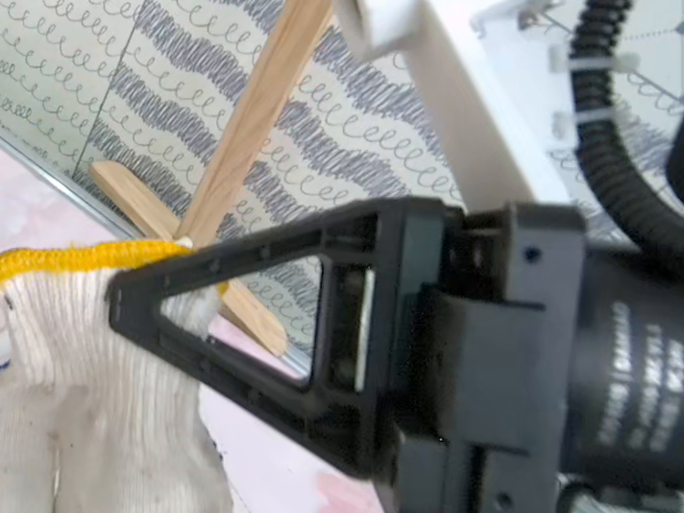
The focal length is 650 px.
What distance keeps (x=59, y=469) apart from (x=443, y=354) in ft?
0.465

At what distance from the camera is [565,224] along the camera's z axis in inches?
5.78

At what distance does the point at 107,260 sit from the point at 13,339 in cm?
4.2

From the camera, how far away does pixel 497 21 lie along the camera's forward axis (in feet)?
0.604

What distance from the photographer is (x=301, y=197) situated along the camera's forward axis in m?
0.542

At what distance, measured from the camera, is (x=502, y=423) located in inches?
5.70

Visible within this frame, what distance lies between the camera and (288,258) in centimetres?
17.4

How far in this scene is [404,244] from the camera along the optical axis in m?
0.167

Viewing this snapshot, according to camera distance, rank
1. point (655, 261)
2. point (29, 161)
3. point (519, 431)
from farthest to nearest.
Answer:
1. point (29, 161)
2. point (655, 261)
3. point (519, 431)

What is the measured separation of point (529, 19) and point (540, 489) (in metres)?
0.106

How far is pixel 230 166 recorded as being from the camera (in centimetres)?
47.6

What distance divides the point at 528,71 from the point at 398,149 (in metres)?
0.325

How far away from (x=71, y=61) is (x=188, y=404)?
42.5 centimetres

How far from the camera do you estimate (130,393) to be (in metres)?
0.188

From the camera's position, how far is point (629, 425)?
0.561 feet

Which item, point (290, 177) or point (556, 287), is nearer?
point (556, 287)

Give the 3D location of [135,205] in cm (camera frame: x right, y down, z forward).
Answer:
(-17.3, -4.2, 53.6)

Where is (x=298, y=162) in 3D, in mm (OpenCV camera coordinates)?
(-38, -69, 530)

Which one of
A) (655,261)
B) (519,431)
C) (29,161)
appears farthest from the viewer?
(29,161)

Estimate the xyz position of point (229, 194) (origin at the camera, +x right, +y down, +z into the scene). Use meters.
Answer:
(-0.084, -0.044, 0.485)

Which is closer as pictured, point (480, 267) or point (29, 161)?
point (480, 267)

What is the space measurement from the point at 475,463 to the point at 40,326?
0.122 m

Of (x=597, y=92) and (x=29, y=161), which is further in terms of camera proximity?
(x=29, y=161)
